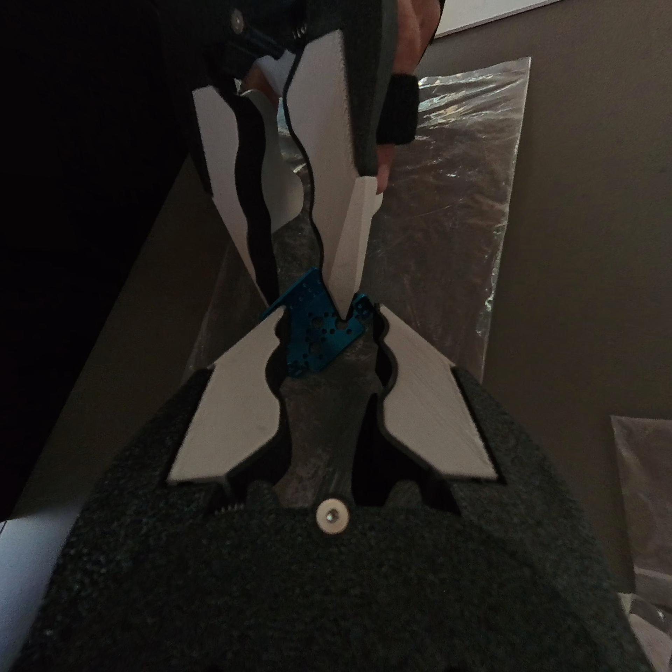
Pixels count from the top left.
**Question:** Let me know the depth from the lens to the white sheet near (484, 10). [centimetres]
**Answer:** 18.2 cm

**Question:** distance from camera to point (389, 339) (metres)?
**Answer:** 0.106 m

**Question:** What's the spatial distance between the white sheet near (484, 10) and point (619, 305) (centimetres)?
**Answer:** 20.8 cm

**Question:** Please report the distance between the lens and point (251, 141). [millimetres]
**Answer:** 123 mm

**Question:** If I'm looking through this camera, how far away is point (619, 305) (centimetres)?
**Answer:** 11.9 cm

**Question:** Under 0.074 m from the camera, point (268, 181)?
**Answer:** No

